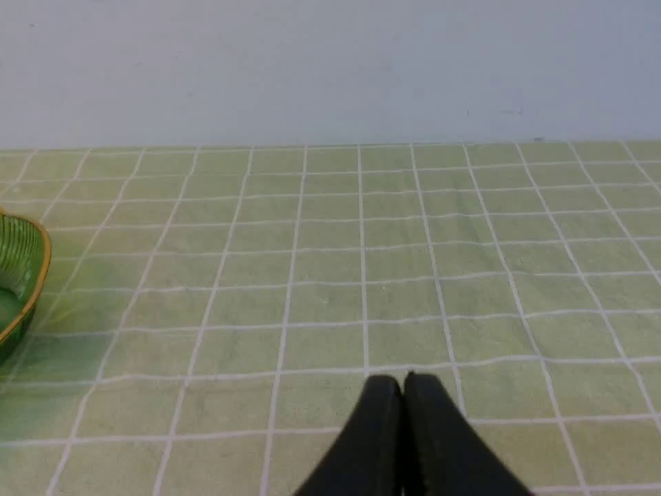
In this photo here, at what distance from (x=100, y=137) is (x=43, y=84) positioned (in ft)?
0.195

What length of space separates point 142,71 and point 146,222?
0.143 metres

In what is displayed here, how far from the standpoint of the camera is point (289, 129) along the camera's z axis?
1.845 feet

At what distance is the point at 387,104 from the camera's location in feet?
1.780

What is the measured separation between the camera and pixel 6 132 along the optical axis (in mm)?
579

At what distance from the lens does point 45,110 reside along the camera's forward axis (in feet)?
1.851

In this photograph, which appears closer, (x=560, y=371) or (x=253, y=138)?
(x=560, y=371)

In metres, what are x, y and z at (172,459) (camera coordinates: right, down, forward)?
(-0.073, 0.099, 0.299)

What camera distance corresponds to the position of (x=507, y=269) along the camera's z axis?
40.4 centimetres

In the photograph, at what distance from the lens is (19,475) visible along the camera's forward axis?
0.981ft

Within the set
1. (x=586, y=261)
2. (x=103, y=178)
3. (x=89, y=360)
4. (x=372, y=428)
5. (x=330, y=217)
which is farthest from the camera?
(x=103, y=178)

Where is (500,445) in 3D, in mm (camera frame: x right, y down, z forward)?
(81, 94, 292)

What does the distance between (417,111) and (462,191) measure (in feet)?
0.314

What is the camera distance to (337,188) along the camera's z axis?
1.648 feet

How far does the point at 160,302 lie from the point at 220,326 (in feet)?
0.159

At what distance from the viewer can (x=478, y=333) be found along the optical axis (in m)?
0.355

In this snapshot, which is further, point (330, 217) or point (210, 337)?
point (330, 217)
